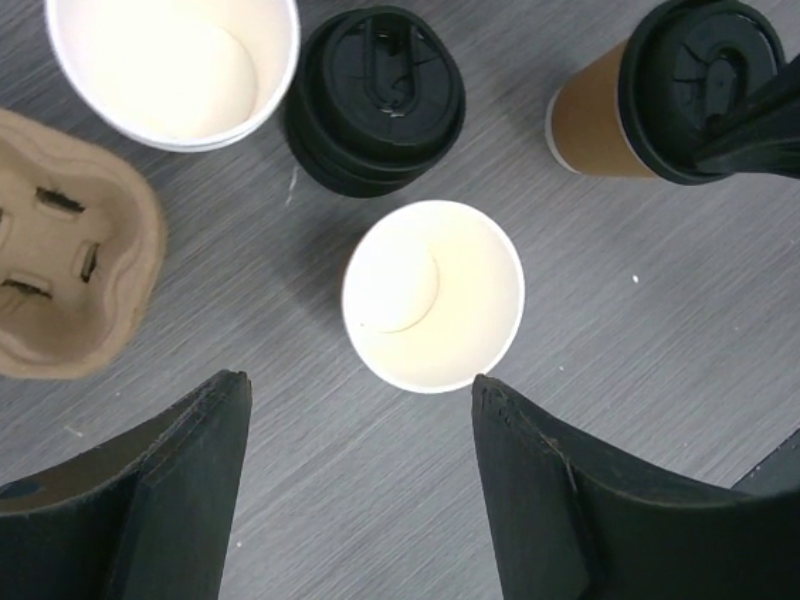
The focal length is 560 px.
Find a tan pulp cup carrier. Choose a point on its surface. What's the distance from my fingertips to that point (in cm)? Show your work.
Where the fingertips would meet: at (358, 382), depth ≈ 14.9 cm
Tan pulp cup carrier: at (40, 231), depth ≈ 26.6 cm
Ahead = object depth − fingertip depth = 26.6 − 14.9 = 11.7 cm
Right of the fingertips ≈ -15.6 cm
Down from the fingertips ≈ -5.8 cm
Straight-line distance = √(ahead² + right² + down²) = √(11.7² + (-15.6)² + (-5.8)²) = 20.3 cm
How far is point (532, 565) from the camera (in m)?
0.097
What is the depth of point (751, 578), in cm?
4.7
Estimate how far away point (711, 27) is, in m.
0.247
